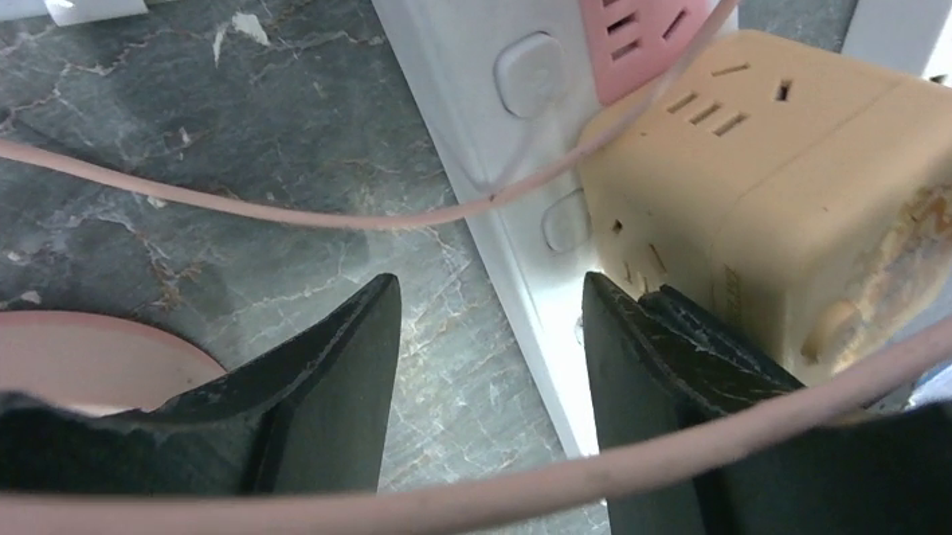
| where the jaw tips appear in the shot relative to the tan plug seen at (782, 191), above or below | below |
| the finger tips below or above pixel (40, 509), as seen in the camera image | above |
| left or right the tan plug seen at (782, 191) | right |
